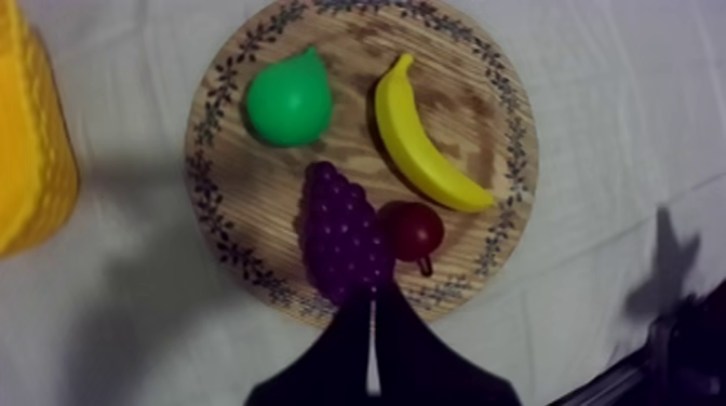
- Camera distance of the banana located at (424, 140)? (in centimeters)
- Close to 33.9 centimeters.
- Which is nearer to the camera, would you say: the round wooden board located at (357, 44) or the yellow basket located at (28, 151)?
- I'd say the yellow basket.
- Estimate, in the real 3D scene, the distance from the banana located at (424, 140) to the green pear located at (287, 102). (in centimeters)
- That's roughly 11.5 centimeters.
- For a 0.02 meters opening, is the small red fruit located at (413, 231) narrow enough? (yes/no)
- no
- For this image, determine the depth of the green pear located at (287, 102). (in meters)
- Depth: 0.296 meters.
